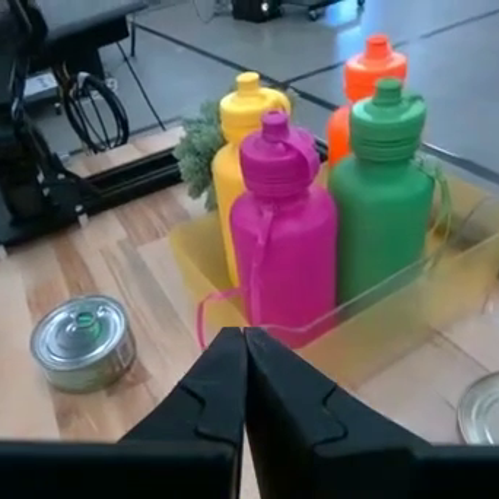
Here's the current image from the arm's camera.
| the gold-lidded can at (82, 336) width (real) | 3.1 inches. |
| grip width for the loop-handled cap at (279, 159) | 1.9 inches. |
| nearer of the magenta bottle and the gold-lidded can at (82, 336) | The magenta bottle. |
